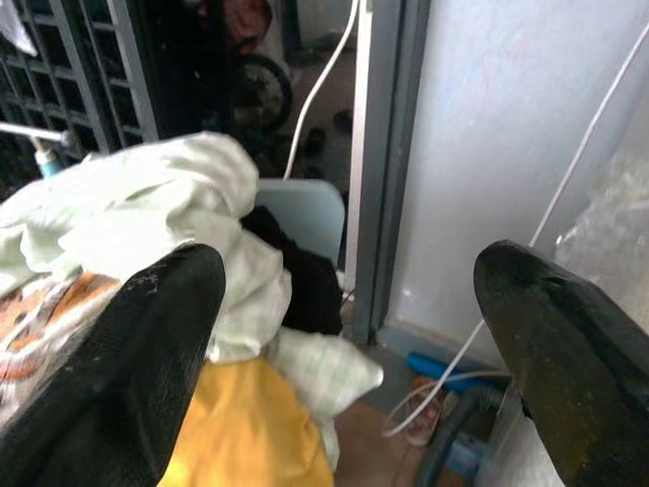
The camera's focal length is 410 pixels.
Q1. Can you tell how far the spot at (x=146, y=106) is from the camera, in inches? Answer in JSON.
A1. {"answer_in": 42.3}

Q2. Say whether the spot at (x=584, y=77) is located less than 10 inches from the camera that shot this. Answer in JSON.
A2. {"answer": false}

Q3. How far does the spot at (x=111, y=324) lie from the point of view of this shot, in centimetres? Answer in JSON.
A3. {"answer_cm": 6.3}

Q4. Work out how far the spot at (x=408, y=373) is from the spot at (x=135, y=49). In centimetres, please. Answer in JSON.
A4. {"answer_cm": 104.0}

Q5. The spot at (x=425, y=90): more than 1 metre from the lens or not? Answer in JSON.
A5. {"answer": false}

